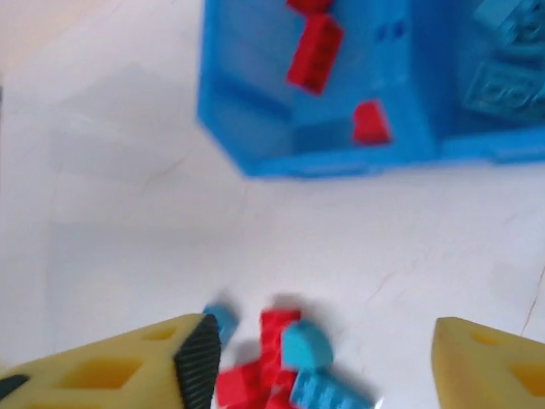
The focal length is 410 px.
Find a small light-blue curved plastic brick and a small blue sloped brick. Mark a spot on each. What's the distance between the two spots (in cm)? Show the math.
Small light-blue curved plastic brick: pixel (305, 344), depth ≈ 32.3 cm
Small blue sloped brick: pixel (322, 396), depth ≈ 31.9 cm
Gap across the image ≈ 4.2 cm
Depth gap = 32.3 − 31.9 = 0.4 cm
Straight-line distance = √(gap across the image² + depth gap²) = √(4.2² + 0.4²) = 4.2 cm
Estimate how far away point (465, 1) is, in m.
0.317
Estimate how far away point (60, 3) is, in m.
0.586
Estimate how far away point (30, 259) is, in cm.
61.5
